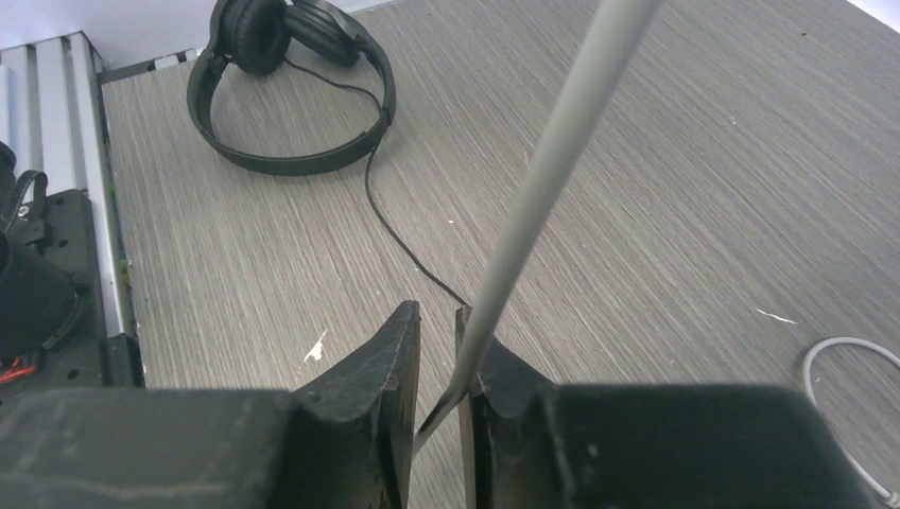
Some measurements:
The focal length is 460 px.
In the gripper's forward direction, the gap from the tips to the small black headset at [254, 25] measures 0.295 m.
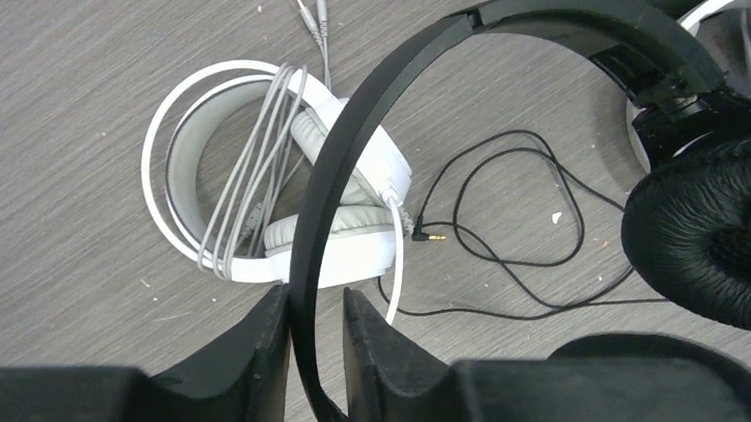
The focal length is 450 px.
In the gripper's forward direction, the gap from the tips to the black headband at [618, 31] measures 0.027 m.
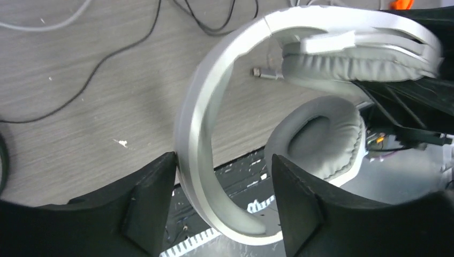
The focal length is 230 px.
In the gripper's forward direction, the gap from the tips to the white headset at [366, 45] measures 0.040 m.
